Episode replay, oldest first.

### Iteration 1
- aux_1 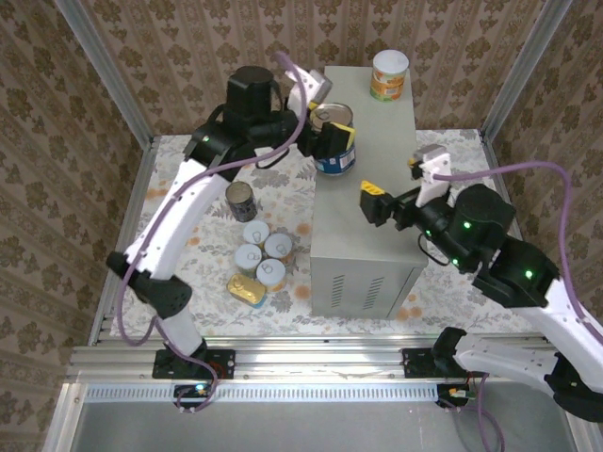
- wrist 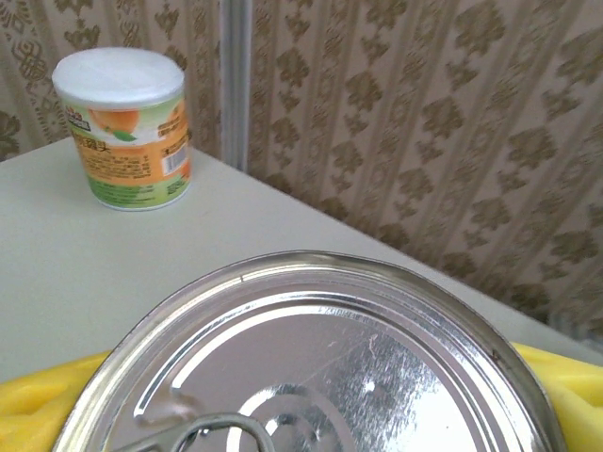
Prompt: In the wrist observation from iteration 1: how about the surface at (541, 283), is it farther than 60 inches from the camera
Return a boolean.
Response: false


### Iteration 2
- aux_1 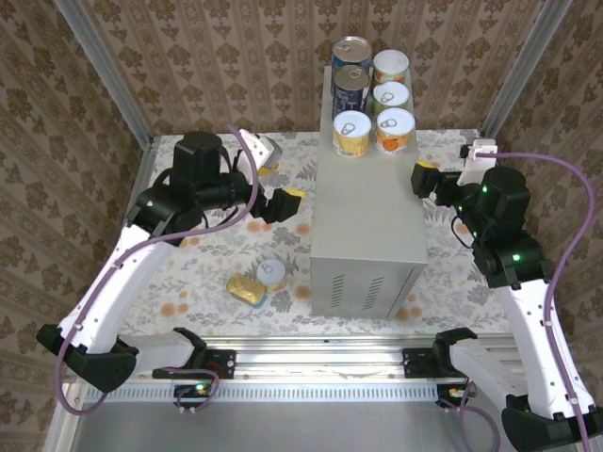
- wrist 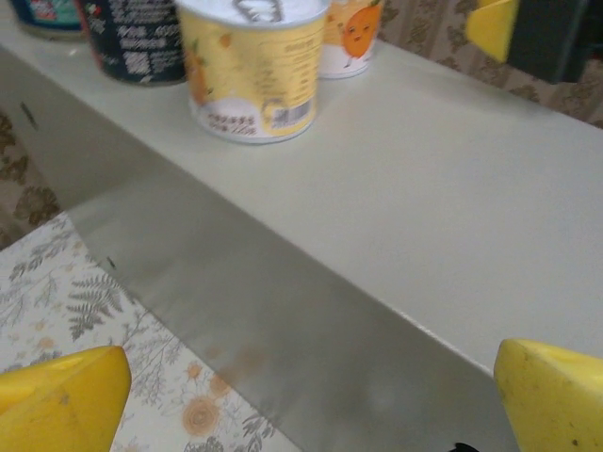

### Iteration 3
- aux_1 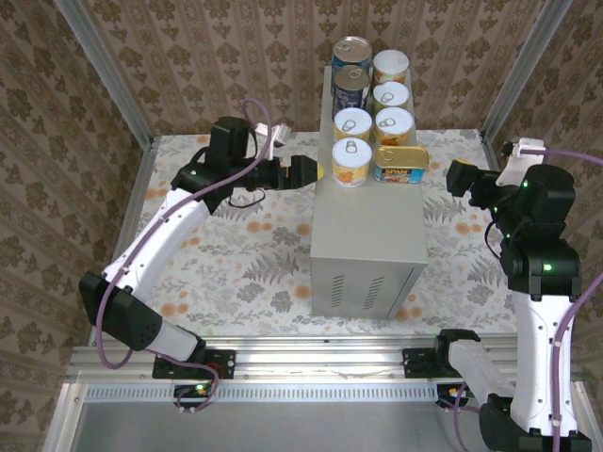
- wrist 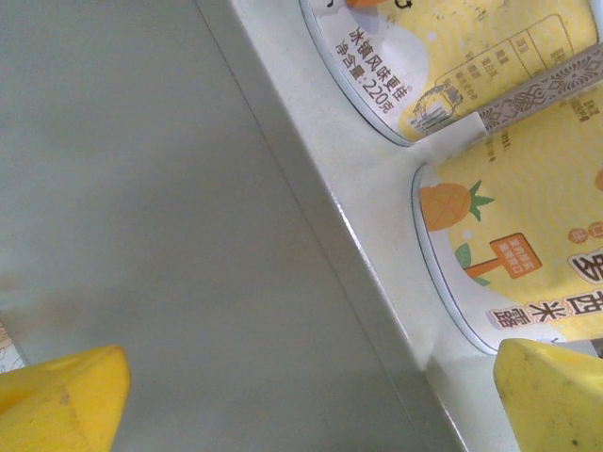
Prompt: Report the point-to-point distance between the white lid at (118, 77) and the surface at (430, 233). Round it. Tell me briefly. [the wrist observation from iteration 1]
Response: Looks like 25 inches.

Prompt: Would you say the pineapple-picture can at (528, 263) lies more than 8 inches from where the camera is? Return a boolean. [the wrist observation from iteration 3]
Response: false

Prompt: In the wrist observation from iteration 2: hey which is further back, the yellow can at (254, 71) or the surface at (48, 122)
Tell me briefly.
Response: Looks like the surface at (48, 122).

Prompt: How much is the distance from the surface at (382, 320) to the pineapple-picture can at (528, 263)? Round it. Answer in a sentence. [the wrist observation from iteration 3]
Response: The distance is about 2 inches.

